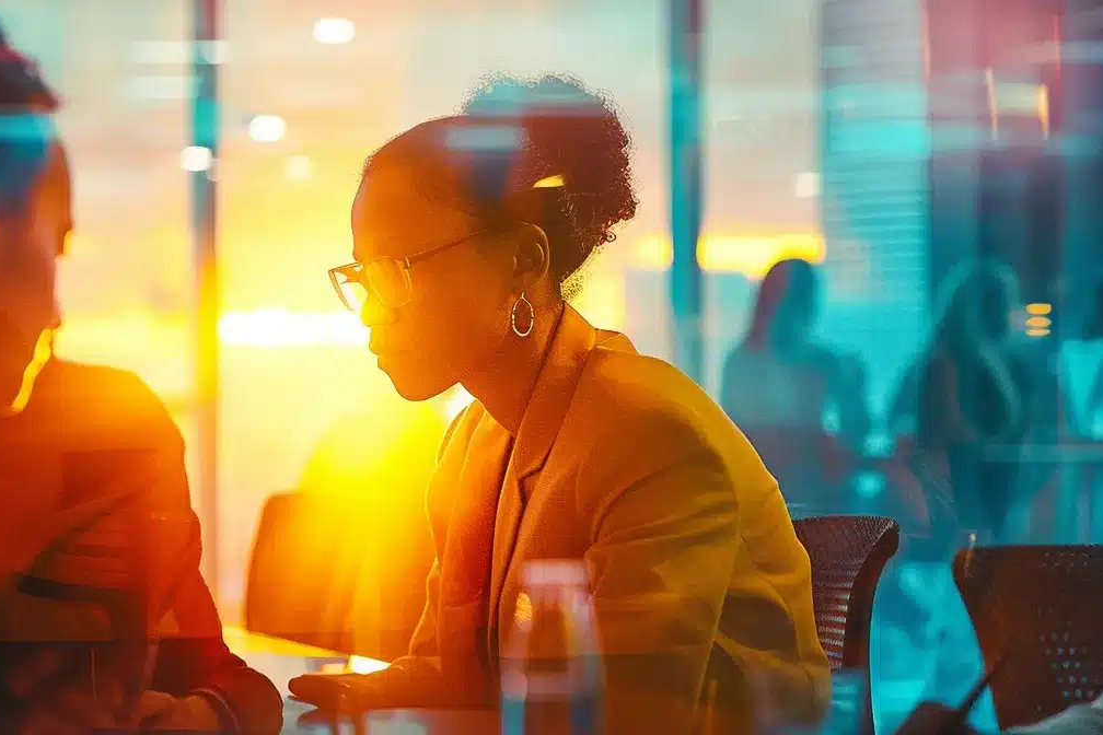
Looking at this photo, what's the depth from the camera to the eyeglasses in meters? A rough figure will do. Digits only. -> 1.4
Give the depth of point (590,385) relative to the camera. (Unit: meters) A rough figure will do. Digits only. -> 1.4
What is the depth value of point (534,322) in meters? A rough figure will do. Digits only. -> 1.4
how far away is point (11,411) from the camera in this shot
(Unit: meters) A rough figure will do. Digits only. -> 1.5
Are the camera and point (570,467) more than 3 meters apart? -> No.
